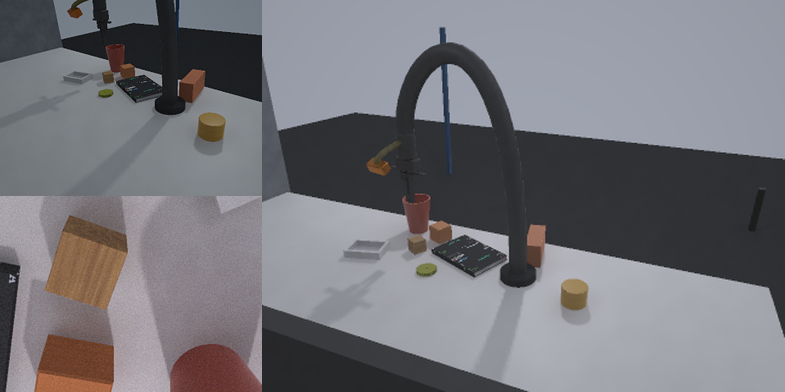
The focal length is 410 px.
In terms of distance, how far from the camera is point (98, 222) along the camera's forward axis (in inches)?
9.86

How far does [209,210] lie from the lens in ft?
0.820

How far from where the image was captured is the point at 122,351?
0.286 metres

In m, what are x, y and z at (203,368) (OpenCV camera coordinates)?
(0.045, 0.046, 0.255)

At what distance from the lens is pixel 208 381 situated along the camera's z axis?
0.784 feet

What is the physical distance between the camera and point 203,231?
0.835ft

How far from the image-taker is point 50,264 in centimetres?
26.0

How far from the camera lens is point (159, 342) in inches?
11.18

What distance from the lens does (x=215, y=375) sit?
0.243 metres

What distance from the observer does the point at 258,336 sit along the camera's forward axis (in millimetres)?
285
